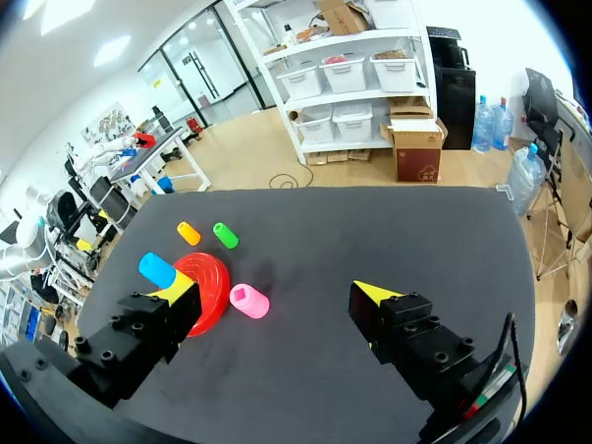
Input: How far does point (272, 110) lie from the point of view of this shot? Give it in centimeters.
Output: 321.6 cm
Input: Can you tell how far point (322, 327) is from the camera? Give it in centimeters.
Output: 25.2 cm
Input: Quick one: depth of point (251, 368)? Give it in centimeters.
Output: 23.6 cm
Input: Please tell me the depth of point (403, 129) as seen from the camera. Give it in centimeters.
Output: 108.6 cm
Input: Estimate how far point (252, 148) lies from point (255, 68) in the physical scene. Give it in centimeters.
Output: 226.8 cm
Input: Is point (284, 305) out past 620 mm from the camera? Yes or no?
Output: no
